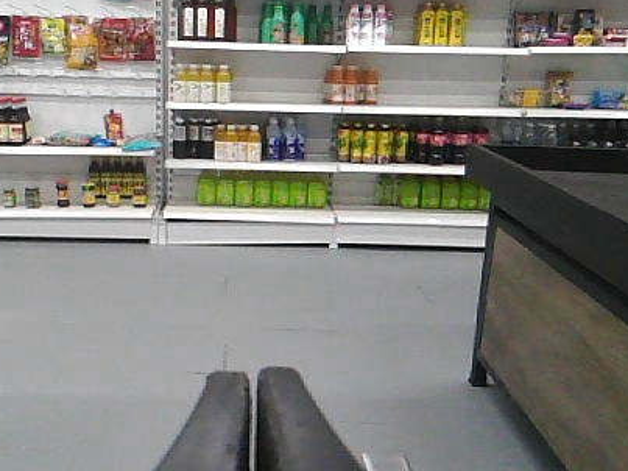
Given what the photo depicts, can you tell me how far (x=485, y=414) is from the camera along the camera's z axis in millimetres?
2264

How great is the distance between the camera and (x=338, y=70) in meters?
3.911

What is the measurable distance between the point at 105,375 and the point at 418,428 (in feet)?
3.163

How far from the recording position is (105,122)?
400.7 centimetres

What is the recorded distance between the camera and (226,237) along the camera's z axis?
3870 mm

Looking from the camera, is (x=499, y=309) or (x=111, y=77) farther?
(x=111, y=77)

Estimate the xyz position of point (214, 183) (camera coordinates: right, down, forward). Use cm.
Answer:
(-51.6, -27.0, 395.7)

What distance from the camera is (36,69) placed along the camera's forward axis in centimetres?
393.0

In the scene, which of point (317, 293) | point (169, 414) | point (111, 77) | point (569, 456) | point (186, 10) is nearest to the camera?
point (569, 456)

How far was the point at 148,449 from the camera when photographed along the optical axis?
195.1 cm

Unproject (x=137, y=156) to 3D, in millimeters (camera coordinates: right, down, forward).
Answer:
(-928, -416, 4005)

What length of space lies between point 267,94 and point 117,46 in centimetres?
81.6

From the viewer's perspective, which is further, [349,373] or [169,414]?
[349,373]

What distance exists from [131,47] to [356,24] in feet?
3.797

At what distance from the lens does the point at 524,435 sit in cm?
215.4

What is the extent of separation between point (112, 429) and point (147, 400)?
193mm

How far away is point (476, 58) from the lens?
13.388ft
